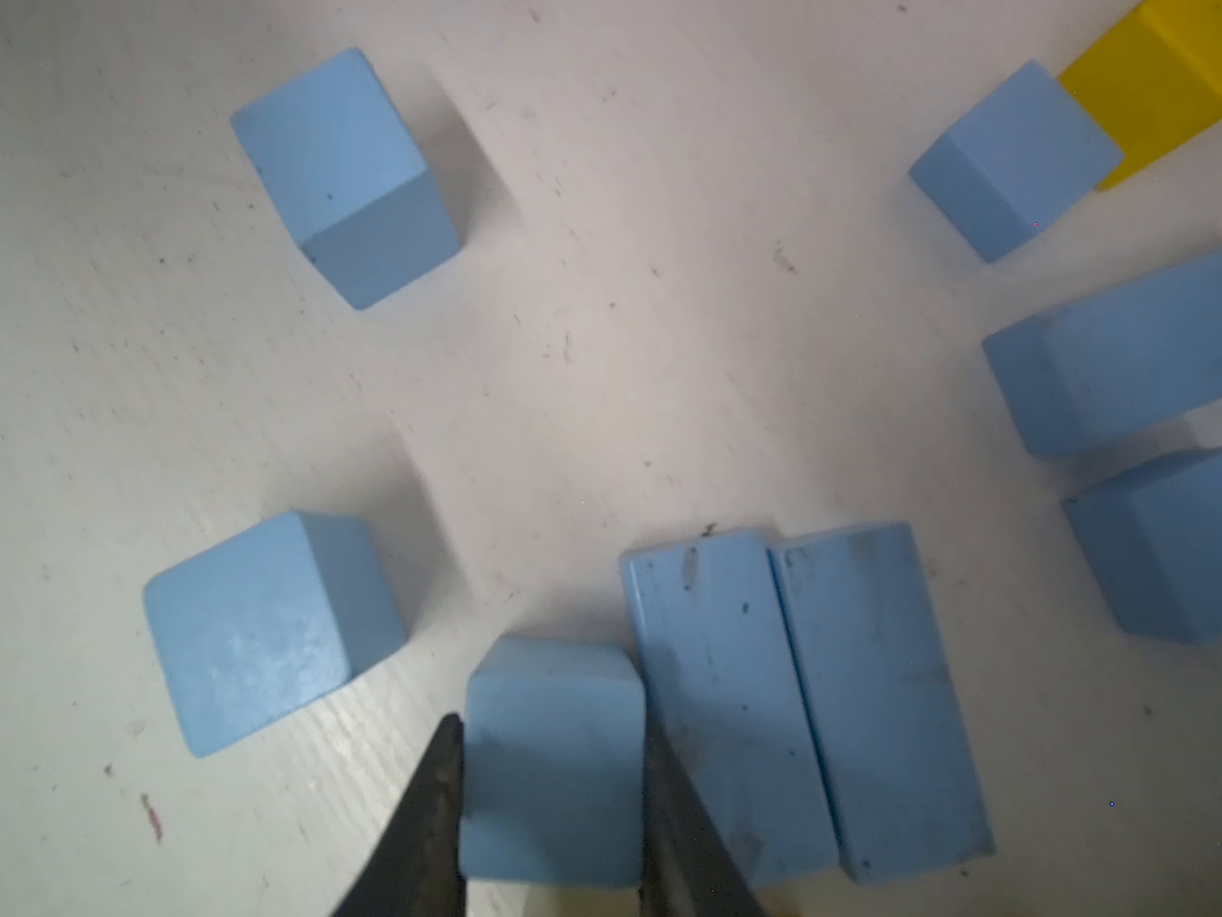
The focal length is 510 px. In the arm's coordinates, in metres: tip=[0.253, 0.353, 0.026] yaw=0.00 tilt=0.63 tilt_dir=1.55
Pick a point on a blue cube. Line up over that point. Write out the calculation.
Blue cube: at (554, 795)
Going straight down, the gripper lands at: (561, 748)
Error right in the image ≈ -0.001 m
Error up in the image ≈ -0.003 m
Image right, in the arm's axes = (cos(yaw), sin(yaw)) = (cos(0.00), sin(0.00)) = (1.000, 0.000)
Image up, in the arm's axes = (-sin(yaw), cos(yaw)) = (0.000, 1.000)
Move = error right · image right + error up · image up = -0.001 · (1.000, 0.000) + (-0.003) · (0.000, 1.000) = (-0.001, -0.003) m
New position = tip + move = (0.253, 0.353) + (-0.001, -0.003) = (0.252, 0.350) m
Length of the move = √((-0.001)² + (-0.003)²) = 0.003 m
Already lined up (within 0.02 m)? 0.003 < 0.02, so yes
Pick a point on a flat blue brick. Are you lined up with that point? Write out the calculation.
Flat blue brick: at (716, 698)
Going straight down, the gripper lands at: (561, 748)
Error right in the image ≈ 0.031 m
Error up in the image ≈ 0.006 m
Image right, in the arm's axes = (cos(yaw), sin(yaw)) = (cos(0.00), sin(0.00)) = (1.000, 0.000)
Image up, in the arm's axes = (-sin(yaw), cos(yaw)) = (0.000, 1.000)
Move = error right · image right + error up · image up = 0.031 · (1.000, 0.000) + 0.006 · (0.000, 1.000) = (0.031, 0.006) m
New position = tip + move = (0.253, 0.353) + (0.031, 0.006) = (0.284, 0.359) m
Length of the move = √(0.031² + 0.006²) = 0.032 m
Lined up (within 0.02 m)? 0.032 ≥ 0.02, so no
